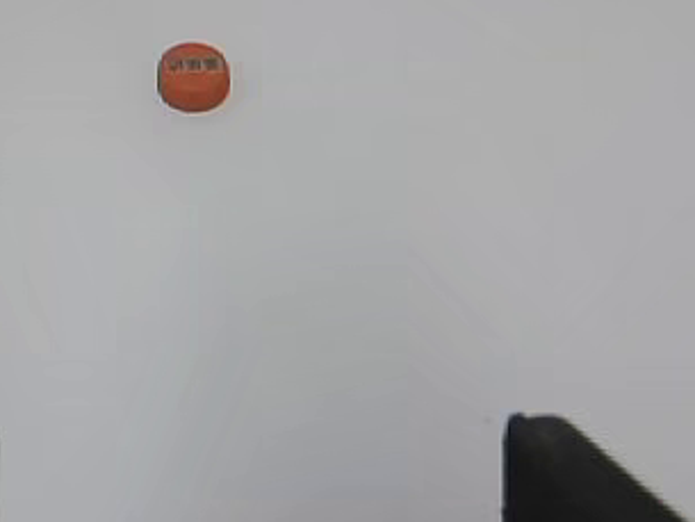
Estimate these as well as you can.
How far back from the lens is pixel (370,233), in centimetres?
42.4 cm
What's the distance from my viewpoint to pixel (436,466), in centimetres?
36.9 cm
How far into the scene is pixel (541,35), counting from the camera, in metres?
0.503 m
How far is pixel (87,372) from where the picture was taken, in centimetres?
37.1 cm
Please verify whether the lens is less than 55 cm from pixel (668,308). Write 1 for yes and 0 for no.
1
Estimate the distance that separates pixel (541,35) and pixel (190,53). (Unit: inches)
6.3 in
